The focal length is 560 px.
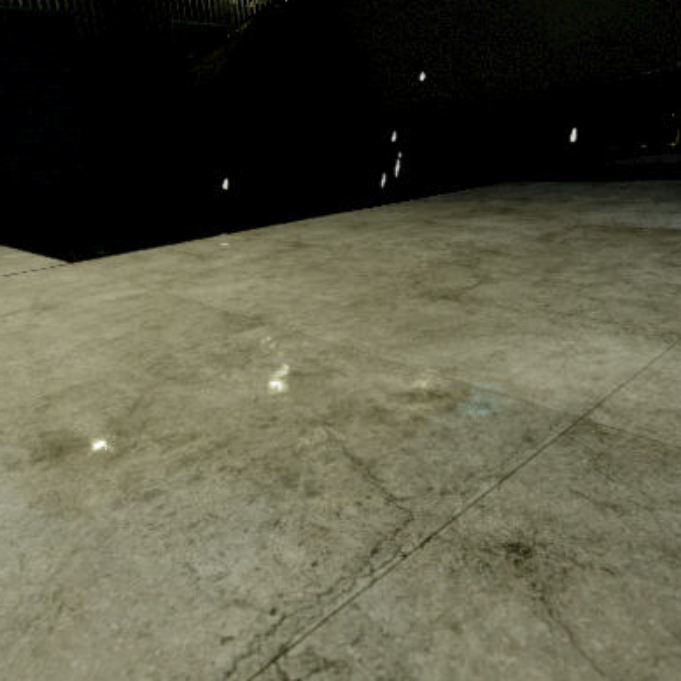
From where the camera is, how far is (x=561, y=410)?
4.30 feet

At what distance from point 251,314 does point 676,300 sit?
1.62 m

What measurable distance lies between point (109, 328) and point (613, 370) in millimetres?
1881

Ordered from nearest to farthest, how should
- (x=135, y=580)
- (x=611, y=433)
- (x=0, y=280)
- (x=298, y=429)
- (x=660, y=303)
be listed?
1. (x=135, y=580)
2. (x=611, y=433)
3. (x=298, y=429)
4. (x=660, y=303)
5. (x=0, y=280)

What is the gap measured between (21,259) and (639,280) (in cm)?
425

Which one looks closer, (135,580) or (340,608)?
(340,608)

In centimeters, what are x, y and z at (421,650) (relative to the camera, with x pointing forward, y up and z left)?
(76, -40, -11)

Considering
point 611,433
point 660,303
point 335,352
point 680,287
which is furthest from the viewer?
point 680,287

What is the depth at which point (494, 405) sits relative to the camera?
137 centimetres

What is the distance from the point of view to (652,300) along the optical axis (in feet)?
6.62

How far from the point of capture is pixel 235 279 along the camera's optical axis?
9.90ft

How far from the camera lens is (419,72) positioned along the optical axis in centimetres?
780

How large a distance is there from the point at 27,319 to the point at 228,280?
95 centimetres

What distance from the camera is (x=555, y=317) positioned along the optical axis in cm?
193

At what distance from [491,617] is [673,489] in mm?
454

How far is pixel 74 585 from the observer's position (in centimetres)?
94

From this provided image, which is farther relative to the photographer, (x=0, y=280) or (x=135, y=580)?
(x=0, y=280)

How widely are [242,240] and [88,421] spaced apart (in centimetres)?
301

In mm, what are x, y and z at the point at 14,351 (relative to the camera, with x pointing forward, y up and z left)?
(2154, -32, 1225)

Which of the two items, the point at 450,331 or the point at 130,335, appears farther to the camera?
the point at 130,335

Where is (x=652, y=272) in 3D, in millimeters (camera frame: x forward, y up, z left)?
(2380, 301, -1354)

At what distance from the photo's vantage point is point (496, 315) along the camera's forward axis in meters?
2.01

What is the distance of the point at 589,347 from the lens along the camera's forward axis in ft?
5.43
